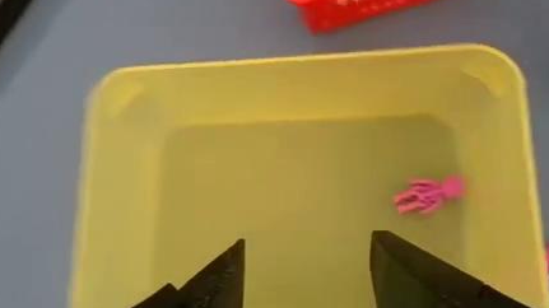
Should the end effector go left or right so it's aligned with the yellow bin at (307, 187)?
right
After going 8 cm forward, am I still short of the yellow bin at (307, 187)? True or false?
True.
